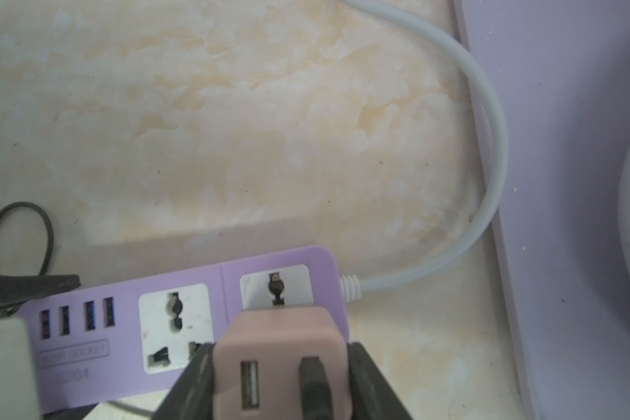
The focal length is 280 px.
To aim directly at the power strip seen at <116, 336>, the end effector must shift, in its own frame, down.
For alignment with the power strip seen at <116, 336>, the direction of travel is left.
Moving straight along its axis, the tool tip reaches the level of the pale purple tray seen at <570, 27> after 0.13 meters.
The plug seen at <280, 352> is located 0.02 meters from the end effector's fingertips.
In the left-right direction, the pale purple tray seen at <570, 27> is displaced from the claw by 0.18 meters right.
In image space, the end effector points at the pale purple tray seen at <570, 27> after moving up.
